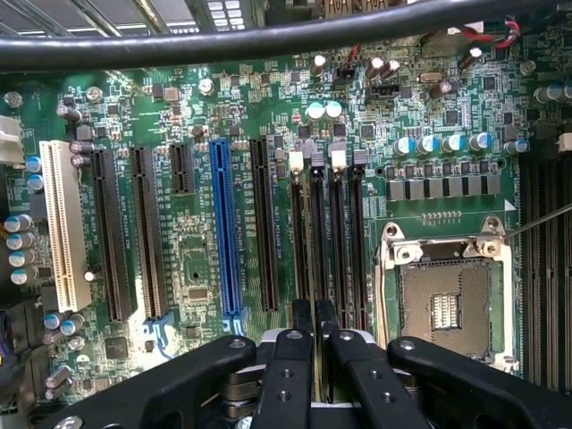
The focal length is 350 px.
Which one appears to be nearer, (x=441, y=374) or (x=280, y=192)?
(x=441, y=374)

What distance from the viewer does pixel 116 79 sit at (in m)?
0.183

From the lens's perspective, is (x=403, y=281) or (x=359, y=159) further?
(x=403, y=281)

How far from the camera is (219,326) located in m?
0.194

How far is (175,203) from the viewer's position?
0.621ft

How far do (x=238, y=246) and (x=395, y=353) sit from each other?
107 mm

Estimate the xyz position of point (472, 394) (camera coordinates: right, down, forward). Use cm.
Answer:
(4.6, 4.3, 8.6)

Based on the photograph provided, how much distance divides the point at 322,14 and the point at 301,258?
12.4cm

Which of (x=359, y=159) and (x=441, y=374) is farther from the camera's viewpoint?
(x=359, y=159)

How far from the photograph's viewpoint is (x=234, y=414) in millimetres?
101

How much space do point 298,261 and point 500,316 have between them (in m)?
0.118

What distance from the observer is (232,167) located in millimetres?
188

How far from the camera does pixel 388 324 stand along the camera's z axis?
0.193m

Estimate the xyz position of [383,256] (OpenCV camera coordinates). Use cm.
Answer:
(5.3, 2.1, 19.0)

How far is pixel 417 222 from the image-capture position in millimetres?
191

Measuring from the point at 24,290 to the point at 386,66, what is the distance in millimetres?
225

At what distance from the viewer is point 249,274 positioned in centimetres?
19.2
